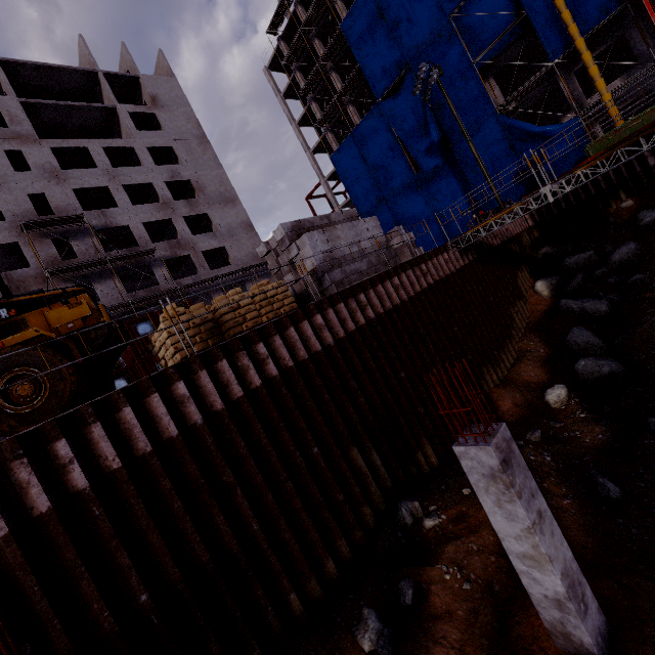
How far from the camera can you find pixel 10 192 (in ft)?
84.2

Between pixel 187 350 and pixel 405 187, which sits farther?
pixel 405 187

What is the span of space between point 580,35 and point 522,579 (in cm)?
3054

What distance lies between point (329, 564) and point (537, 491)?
4830mm

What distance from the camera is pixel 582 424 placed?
32.3 feet

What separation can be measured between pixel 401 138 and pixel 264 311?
95.8ft

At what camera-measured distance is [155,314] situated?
2167 cm

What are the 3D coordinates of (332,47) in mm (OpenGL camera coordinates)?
(472, 28685, -33562)

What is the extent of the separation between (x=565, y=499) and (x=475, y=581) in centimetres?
305

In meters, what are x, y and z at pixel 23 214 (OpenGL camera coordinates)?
(-23.91, 8.88, -25.72)

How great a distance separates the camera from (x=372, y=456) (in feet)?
29.0

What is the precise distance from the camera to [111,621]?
5023 millimetres

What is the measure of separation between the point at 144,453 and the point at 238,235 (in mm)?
33918

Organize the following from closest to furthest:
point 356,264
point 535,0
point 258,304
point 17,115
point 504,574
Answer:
point 504,574
point 258,304
point 356,264
point 535,0
point 17,115

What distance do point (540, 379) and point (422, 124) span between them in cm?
2597

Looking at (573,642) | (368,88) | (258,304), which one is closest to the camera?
(573,642)

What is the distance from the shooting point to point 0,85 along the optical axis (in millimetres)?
29188

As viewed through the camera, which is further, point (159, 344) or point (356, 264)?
point (356, 264)

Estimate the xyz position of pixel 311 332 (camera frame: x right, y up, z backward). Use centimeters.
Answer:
(-43, -12, -884)

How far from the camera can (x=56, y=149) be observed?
2936 cm

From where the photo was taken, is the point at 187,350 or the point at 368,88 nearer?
the point at 187,350

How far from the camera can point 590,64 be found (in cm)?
2084

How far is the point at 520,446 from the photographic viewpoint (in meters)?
9.16
